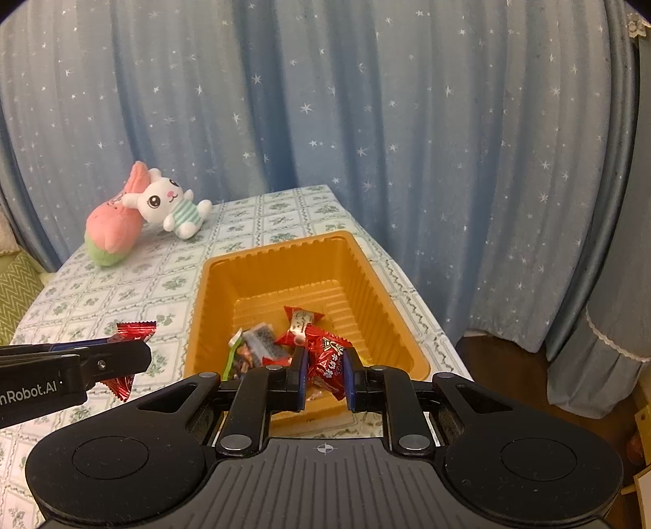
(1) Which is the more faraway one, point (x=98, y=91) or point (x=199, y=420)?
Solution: Point (x=98, y=91)
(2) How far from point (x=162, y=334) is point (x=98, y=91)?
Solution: 91.5 cm
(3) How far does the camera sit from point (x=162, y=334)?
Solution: 39.3 cm
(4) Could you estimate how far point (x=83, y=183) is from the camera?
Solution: 83.9 cm
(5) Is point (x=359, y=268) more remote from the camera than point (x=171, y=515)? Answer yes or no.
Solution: Yes
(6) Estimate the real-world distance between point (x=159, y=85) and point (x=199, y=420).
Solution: 96.3 cm
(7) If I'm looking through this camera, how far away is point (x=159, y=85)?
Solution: 66.0 cm
